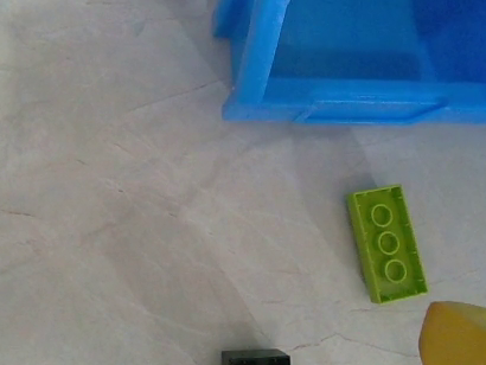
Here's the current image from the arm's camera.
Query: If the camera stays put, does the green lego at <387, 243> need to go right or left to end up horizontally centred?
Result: Left
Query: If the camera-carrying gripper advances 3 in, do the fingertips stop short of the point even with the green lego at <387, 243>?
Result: Yep
